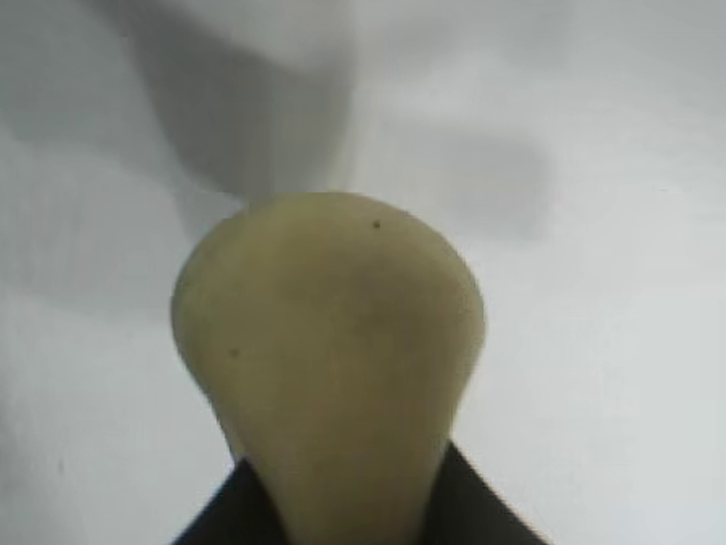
Question: which one is more distant point column 405, row 403 or point column 500, row 73
Answer: Point column 500, row 73

Question: Tell me the distance between point column 489, row 190 and point column 500, row 73.
Answer: 2.6 cm

Question: I'd like the distance from the camera to point column 12, row 168.
Answer: 18.9 cm

Question: How much distance separates the camera from point column 468, row 201?
Answer: 18.9 cm

Question: How much distance lies between point column 468, row 201 and point column 405, row 403, point to point?
Answer: 9.6 cm

Question: If I'm looking through this camera, how far away is point column 489, row 190?
Answer: 18.8 cm

Question: What distance separates point column 718, row 130 from the camera?
Answer: 18.3 cm

